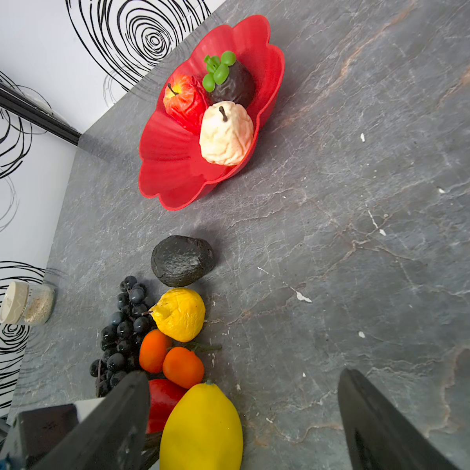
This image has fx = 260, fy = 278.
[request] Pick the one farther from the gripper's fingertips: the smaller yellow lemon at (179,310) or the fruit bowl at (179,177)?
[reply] the fruit bowl
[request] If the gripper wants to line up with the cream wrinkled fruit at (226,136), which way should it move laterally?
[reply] left
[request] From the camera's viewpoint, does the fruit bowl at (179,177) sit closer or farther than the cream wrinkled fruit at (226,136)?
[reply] farther
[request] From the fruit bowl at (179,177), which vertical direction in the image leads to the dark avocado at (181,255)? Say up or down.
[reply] down
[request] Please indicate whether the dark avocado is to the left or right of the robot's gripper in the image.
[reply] left
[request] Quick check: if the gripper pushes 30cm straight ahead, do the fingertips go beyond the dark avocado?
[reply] yes
